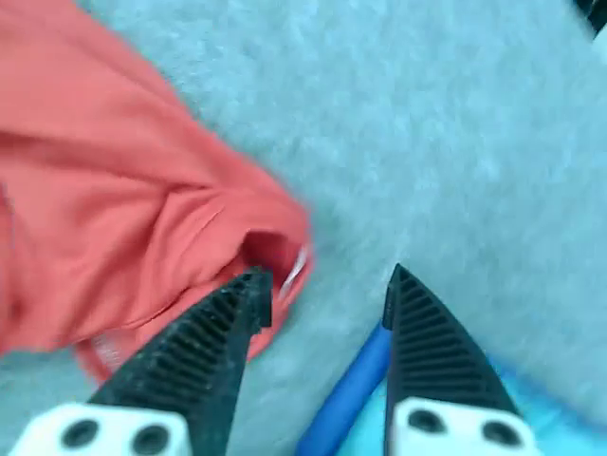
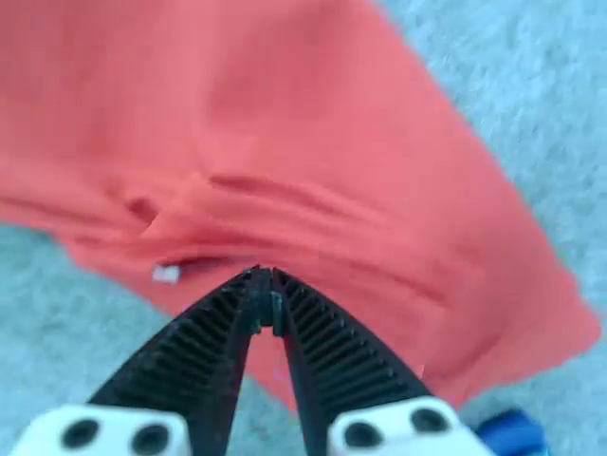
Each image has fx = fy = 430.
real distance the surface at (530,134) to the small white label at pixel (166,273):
0.145 meters
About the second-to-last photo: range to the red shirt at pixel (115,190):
0.209 meters
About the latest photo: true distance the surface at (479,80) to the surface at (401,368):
0.110 meters
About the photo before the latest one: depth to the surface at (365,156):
0.245 meters
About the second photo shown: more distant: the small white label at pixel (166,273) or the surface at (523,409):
the surface at (523,409)
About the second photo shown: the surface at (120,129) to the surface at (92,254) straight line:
0.047 meters
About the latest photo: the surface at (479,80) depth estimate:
0.153 meters
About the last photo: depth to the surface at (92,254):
0.158 meters
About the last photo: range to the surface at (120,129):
0.151 meters
